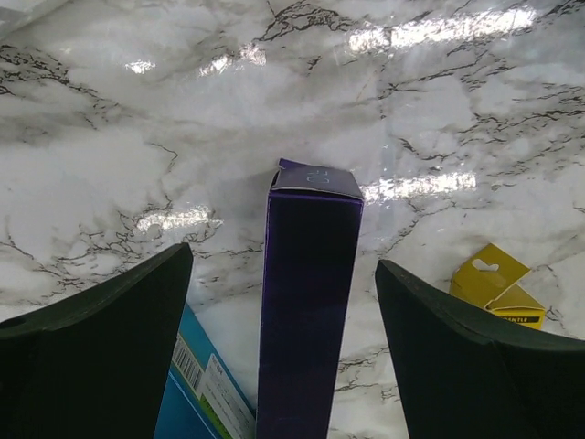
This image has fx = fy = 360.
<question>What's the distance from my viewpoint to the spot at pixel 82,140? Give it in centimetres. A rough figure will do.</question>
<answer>18 centimetres.</answer>
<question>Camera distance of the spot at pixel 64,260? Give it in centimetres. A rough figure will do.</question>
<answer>21 centimetres.</answer>
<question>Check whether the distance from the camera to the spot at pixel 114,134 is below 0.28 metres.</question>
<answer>Yes.</answer>
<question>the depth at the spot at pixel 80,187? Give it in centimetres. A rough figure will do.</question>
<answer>19 centimetres.</answer>
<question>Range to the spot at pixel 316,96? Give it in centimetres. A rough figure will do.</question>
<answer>18 centimetres.</answer>
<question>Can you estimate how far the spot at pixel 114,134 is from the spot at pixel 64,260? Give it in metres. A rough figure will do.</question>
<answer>0.08 metres.</answer>
